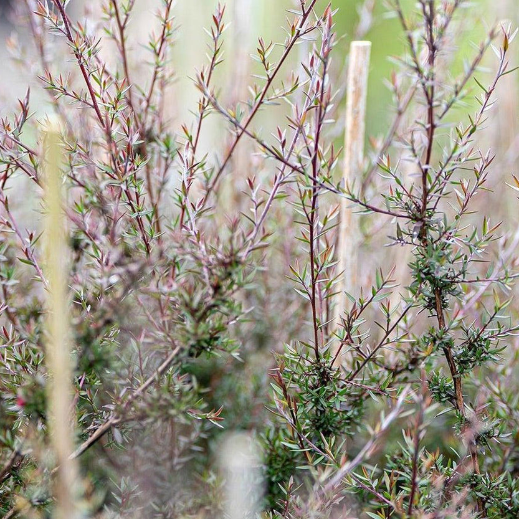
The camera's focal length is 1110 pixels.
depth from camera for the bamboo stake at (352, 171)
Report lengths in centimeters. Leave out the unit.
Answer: 51.2
